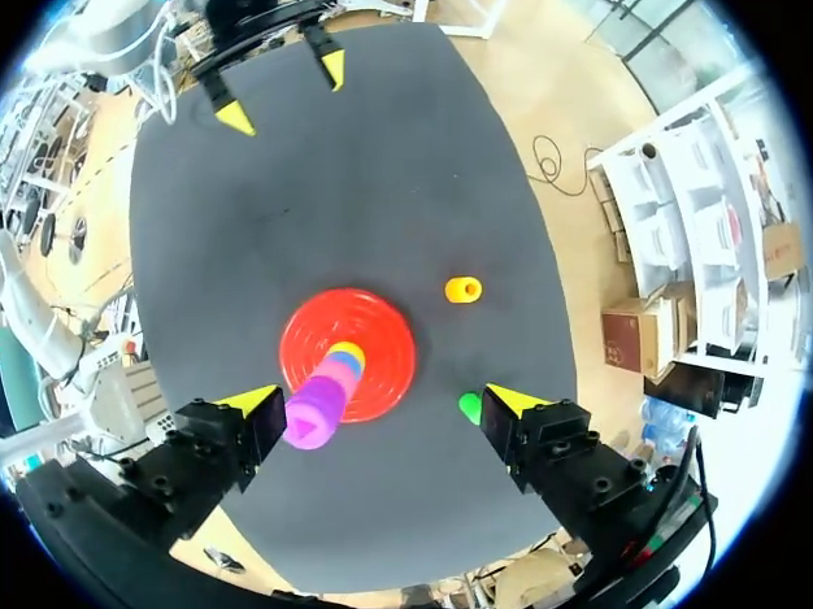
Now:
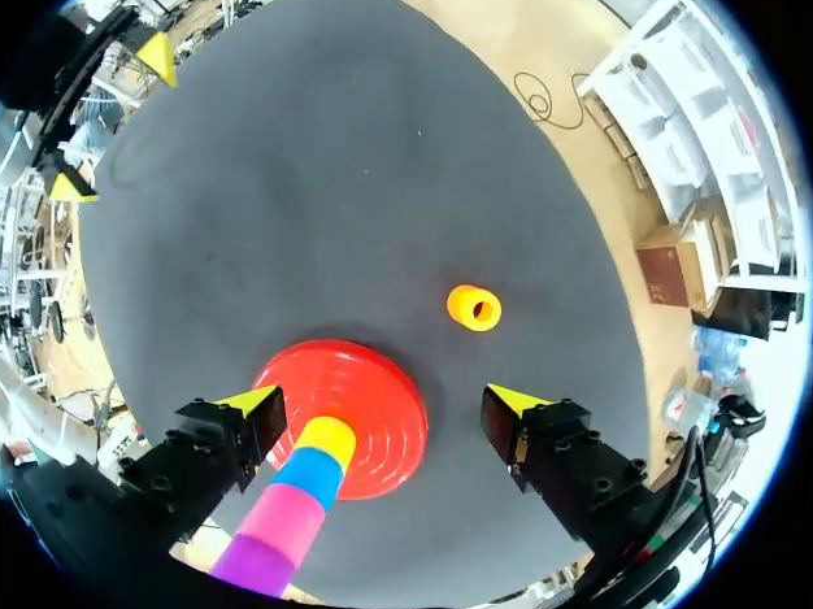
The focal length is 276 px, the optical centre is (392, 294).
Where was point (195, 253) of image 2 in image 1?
[274, 202]
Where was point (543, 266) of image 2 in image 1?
[512, 280]
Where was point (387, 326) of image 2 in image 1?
[405, 289]
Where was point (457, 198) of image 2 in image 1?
[469, 223]
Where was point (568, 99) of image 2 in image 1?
[576, 169]
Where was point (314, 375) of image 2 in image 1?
[351, 307]
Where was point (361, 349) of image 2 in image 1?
[386, 299]
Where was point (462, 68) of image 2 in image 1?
[496, 138]
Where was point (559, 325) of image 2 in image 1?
[515, 321]
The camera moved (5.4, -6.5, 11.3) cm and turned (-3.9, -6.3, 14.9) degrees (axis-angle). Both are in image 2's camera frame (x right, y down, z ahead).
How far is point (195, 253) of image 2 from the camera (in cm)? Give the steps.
In image 1: (274, 202)
Lens distortion: too large to triangulate
Estimated depth ≈ 23.5 cm
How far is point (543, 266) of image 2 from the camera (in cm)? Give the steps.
In image 1: (512, 280)
Lens distortion: too large to triangulate
Estimated depth ≈ 22.1 cm
